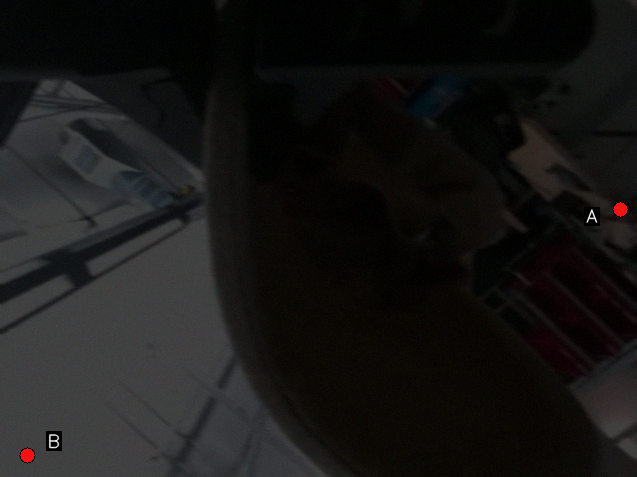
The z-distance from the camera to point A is 6 feet.
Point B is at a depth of 6 feet.
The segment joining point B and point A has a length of 9 feet.
